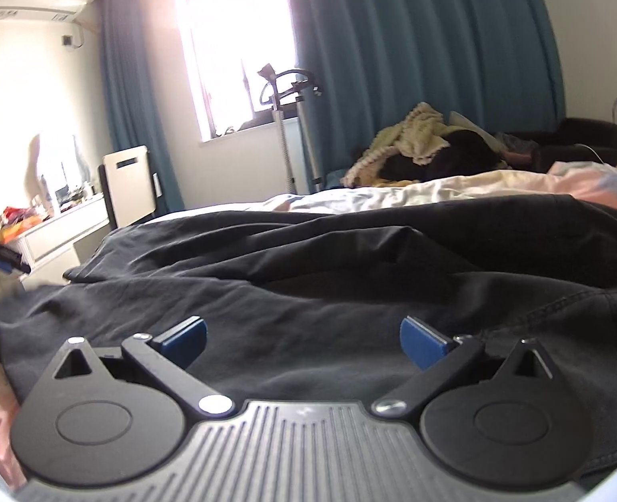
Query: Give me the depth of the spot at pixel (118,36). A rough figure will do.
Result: It's 1.39 m away.
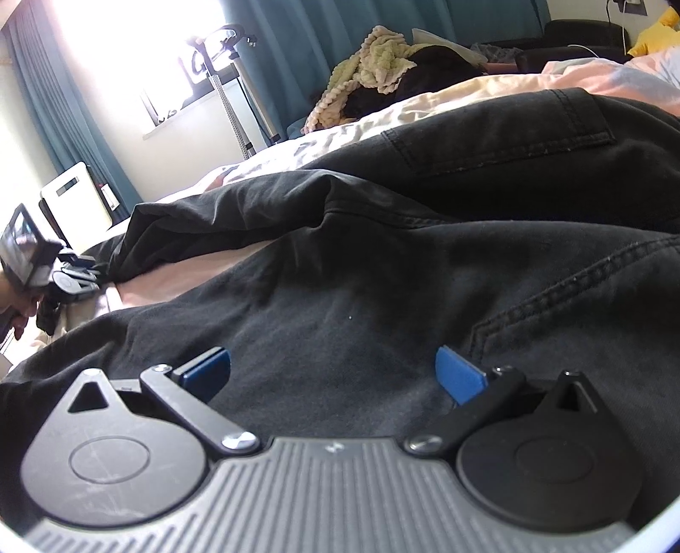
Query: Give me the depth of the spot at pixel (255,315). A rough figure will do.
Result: It's 0.21 m away.
